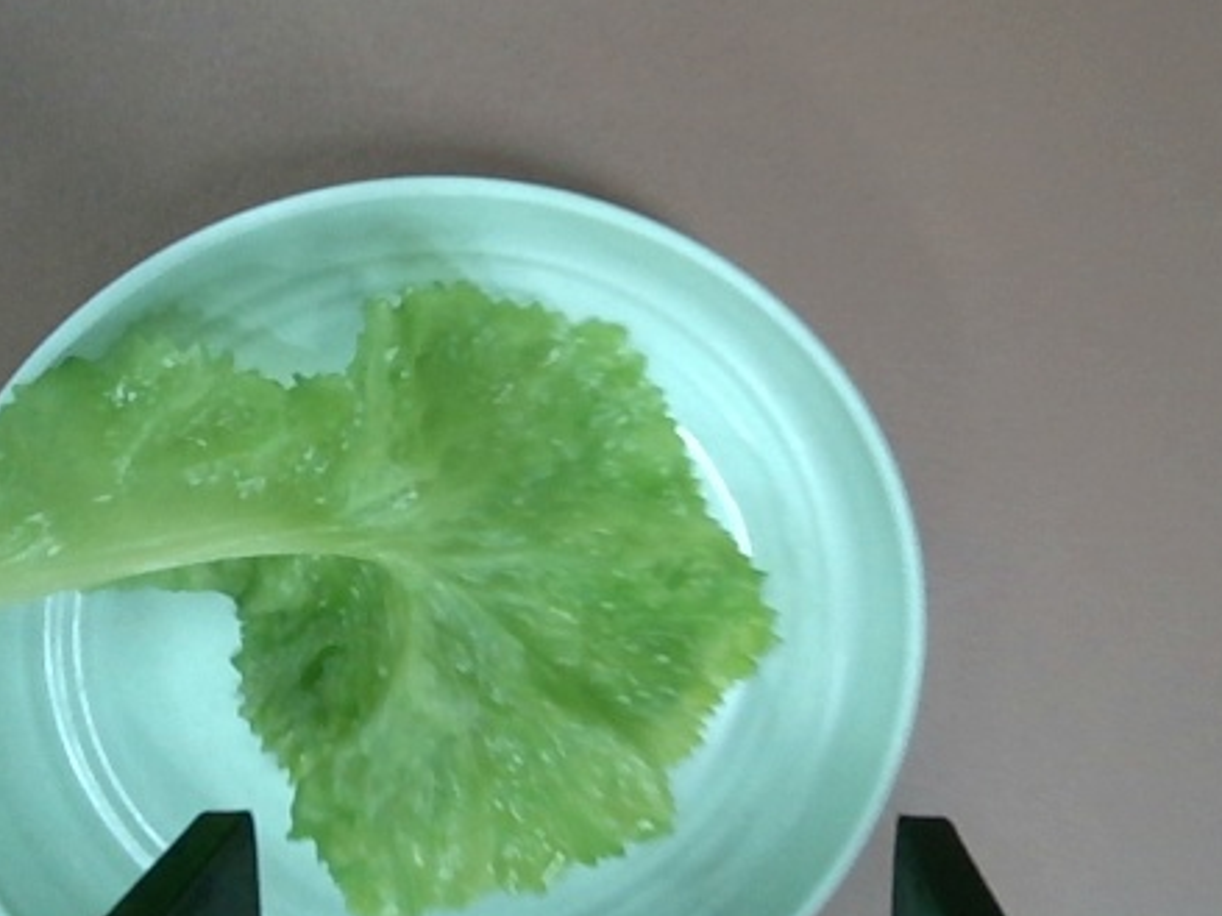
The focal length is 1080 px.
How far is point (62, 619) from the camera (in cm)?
21.0
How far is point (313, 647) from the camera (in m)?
0.22
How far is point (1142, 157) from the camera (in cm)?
24.9
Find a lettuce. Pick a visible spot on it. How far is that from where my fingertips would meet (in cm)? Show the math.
Where the fingertips would meet: at (575, 876), depth ≈ 16.4 cm
Lettuce: at (455, 583), depth ≈ 21.4 cm
Forward = object depth - fingertip depth = 21.4 - 16.4 = 5.0 cm
Right of the fingertips ≈ -2.7 cm
Down from the fingertips ≈ -3.9 cm
Distance = √(forward² + right² + down²) = √(5.0² + (-2.7)² + (-3.9)²) = 6.9 cm
